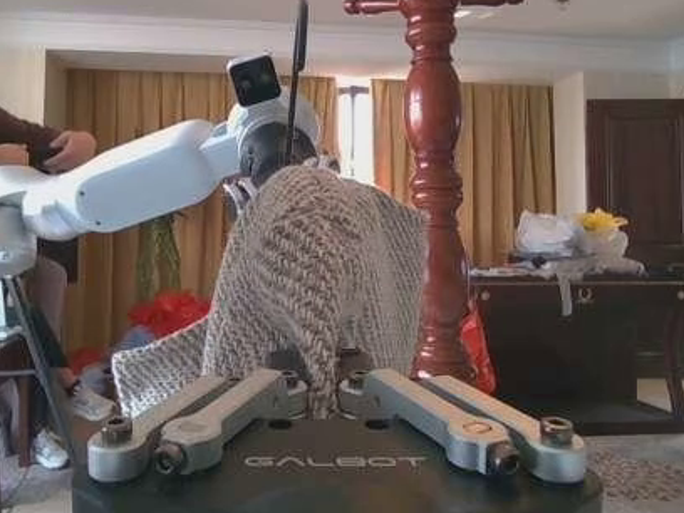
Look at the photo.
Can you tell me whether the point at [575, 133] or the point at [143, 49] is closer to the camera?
The point at [143, 49]
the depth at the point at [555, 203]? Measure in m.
About 5.35 m
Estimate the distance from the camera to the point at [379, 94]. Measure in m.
About 5.43 m
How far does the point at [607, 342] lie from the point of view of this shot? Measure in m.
About 3.77 m
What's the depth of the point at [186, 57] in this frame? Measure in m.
About 4.48 m
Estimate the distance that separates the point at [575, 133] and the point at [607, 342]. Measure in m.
About 1.89 m
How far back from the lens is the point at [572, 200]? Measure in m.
About 5.08 m
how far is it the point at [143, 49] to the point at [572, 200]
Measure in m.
About 3.33 m
